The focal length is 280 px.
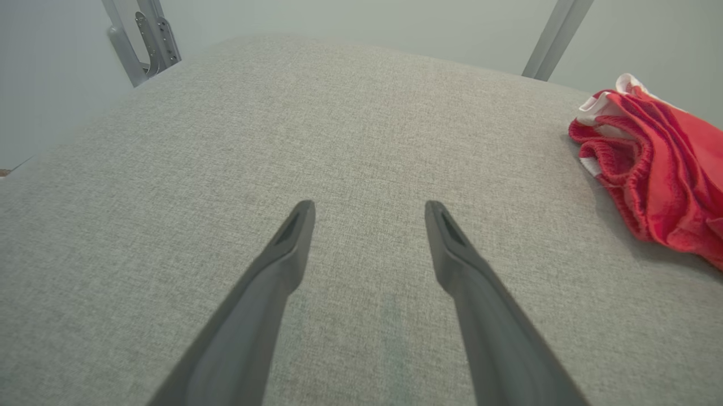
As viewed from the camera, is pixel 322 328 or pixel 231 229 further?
pixel 231 229

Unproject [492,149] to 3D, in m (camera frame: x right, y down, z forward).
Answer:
(0.106, -0.037, 0.224)

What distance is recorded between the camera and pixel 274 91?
256 millimetres

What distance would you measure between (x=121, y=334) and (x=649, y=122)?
1.086ft

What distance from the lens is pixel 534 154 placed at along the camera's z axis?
225mm

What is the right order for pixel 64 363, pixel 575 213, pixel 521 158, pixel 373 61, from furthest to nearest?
1. pixel 373 61
2. pixel 521 158
3. pixel 575 213
4. pixel 64 363

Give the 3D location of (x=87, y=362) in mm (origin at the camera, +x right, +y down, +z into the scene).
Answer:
(-124, 75, 116)

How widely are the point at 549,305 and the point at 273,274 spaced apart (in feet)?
0.49

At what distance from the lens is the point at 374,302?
5.56 inches

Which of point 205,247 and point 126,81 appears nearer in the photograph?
point 205,247

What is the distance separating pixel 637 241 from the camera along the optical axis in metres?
0.18

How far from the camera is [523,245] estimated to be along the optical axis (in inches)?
6.59

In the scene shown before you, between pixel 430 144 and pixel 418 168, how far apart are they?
1.25 inches

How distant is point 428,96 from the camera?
272 mm

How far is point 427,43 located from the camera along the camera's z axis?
62.1cm

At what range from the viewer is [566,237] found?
17.4 cm

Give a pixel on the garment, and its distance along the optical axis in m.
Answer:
(661, 163), 0.158 m

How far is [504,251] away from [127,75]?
0.89 meters
